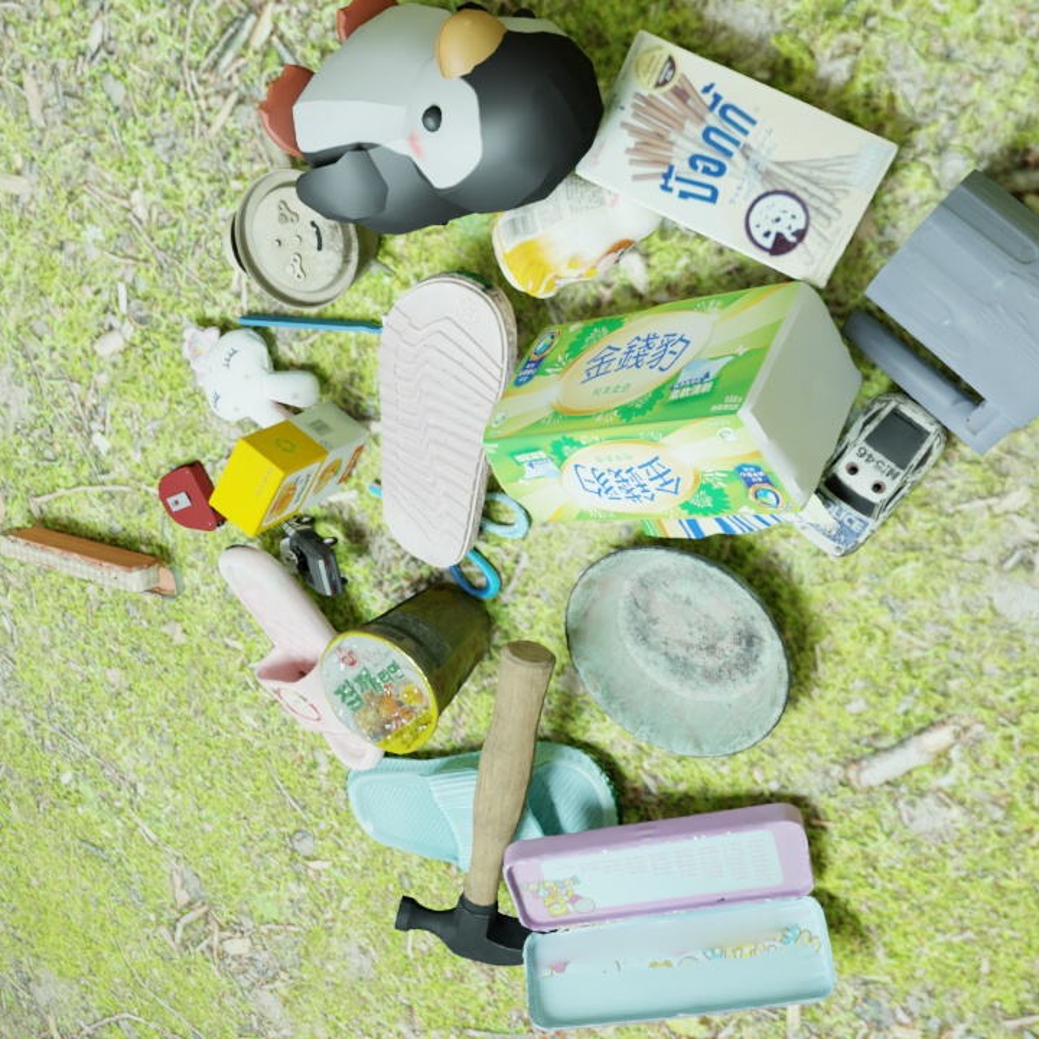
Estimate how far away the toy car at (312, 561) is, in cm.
101.6
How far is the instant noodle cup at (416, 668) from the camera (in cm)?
96.9
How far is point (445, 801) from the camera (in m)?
1.012
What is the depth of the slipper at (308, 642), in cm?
105.5
